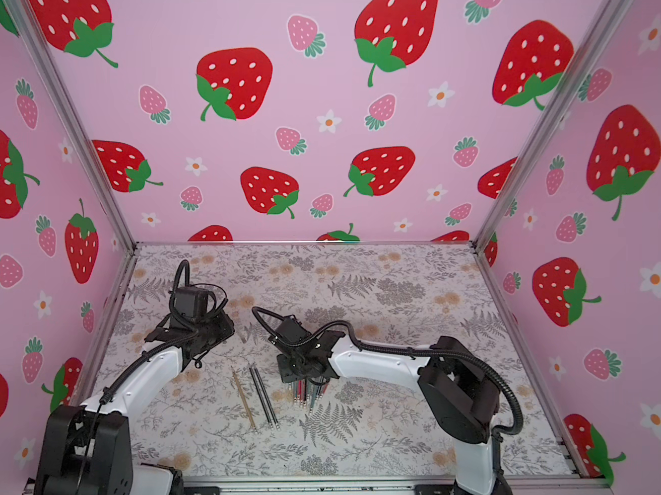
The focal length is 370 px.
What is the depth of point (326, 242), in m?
1.27
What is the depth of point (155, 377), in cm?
54.9
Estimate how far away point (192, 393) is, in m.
0.92
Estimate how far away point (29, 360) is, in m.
0.79
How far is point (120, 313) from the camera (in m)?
1.07
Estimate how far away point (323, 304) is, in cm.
109.0
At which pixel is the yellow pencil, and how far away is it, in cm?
(250, 416), 87.4 cm
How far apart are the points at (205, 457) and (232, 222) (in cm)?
70.6
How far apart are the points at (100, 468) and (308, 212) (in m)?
0.93
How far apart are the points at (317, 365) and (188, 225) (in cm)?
74.7
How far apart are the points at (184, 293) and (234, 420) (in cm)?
36.6
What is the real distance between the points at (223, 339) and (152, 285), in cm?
44.0
